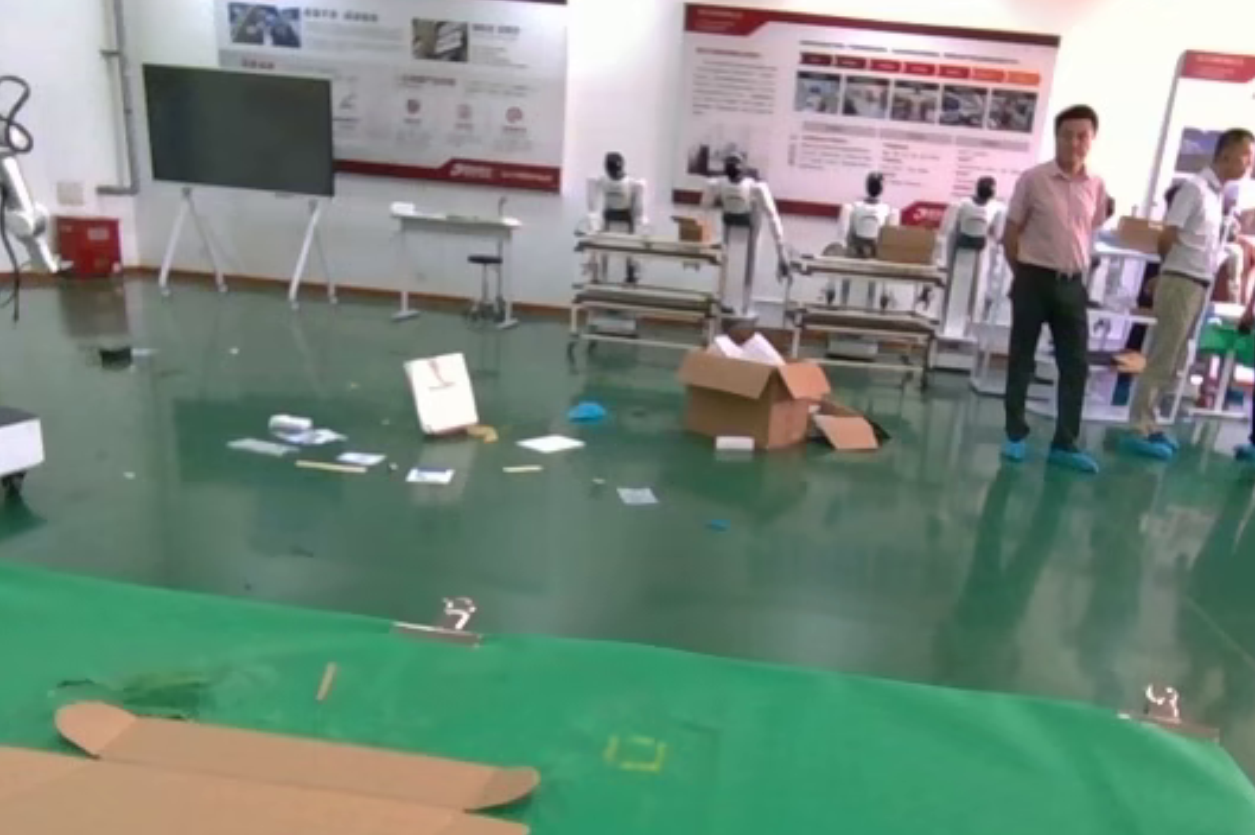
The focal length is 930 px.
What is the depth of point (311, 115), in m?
5.956
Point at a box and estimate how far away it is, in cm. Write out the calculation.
Pixel: (739, 399)
Edge pixels: (686, 393), (809, 407)
Apparent span = √((809 - 686)² + (407 - 393)²) = 124 px
Real span ≈ 58.2 cm
Depth = focal length · real span / apparent span = 930 · 58.2 / 124 = 436.5 cm
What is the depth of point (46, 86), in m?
5.716
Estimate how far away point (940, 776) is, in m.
0.635
